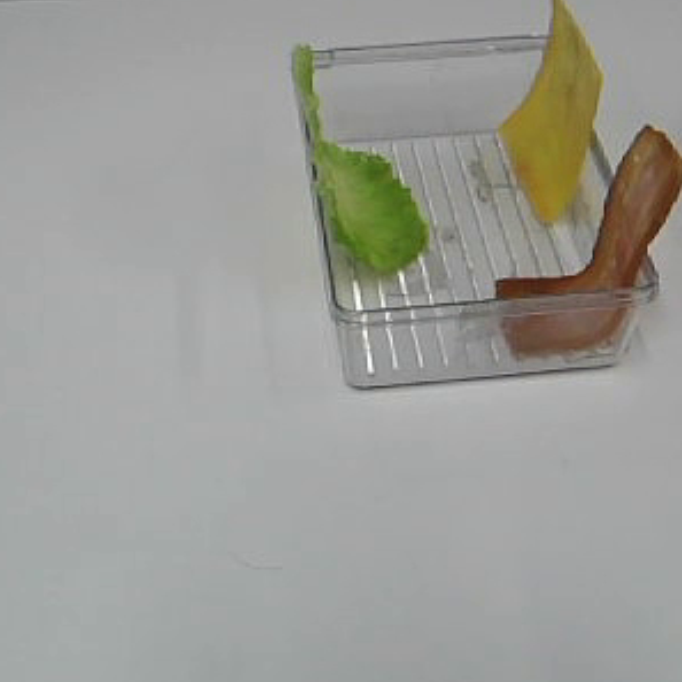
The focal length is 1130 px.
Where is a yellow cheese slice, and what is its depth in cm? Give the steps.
Position in the image: (545, 136)
Opposite edges: (528, 196), (576, 18)
Size in pixels = √((576 - 528)² + (196 - 18)²) = 184 px
Real size ≈ 8.5 cm
Depth = focal length · real size / size in pixels = 1130 · 8.5 / 184 = 52.2 cm
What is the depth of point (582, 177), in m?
0.535
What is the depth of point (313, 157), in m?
0.530
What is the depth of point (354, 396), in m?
0.476
